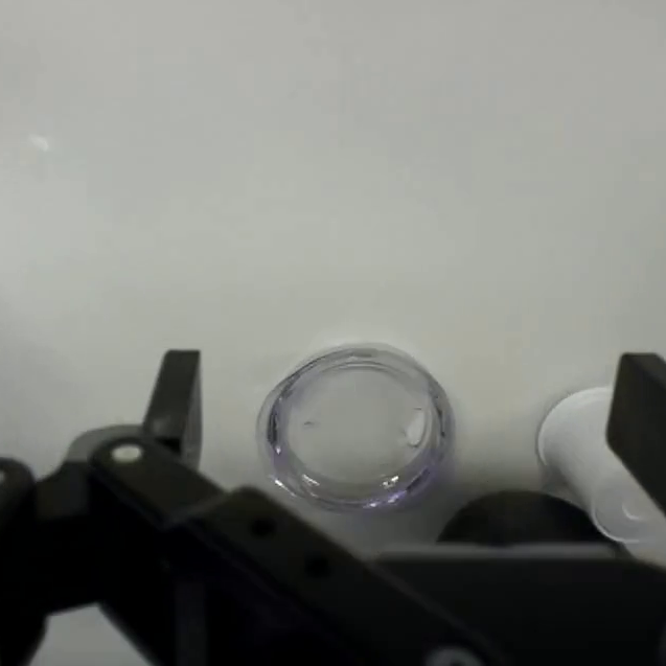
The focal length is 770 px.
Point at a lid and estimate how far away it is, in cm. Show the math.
Pixel: (360, 428)
Opposite edges: (258, 433), (452, 424)
Span in the image = sqrt((452 - 258)^2 + (433 - 424)^2) = 194 px
Real span ≈ 8.3 cm
Depth = focal length * real span / span in the image = 770 * 8.3 / 194 = 32.9 cm
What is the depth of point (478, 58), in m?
0.279
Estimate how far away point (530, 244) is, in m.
0.301
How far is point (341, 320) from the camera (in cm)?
31.6
